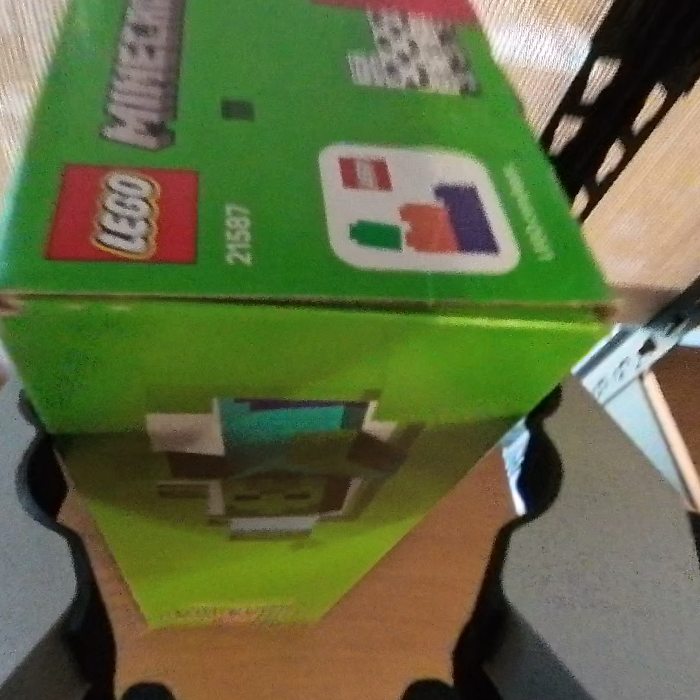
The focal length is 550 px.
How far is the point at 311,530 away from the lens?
0.468ft

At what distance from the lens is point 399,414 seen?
0.317 ft

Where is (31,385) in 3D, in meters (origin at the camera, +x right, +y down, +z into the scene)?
(-0.048, 0.006, 0.078)

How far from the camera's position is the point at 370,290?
0.075 meters

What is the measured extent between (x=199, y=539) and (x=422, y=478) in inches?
2.54

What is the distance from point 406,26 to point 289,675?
0.282 meters

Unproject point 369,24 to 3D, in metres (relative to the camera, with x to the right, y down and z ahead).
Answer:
(0.003, -0.063, 0.116)

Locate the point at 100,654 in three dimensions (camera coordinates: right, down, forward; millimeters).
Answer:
(-34, 42, 68)

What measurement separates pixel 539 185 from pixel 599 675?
0.232 feet

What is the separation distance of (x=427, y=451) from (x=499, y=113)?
6.3 centimetres

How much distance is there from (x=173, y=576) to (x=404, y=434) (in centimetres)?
11.2

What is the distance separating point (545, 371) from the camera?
0.089 m

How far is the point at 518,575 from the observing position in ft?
0.243

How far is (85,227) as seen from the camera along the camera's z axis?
0.238 ft

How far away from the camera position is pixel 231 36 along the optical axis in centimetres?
10.6

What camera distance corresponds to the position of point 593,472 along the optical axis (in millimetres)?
94

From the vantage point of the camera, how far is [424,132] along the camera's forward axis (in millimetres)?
98
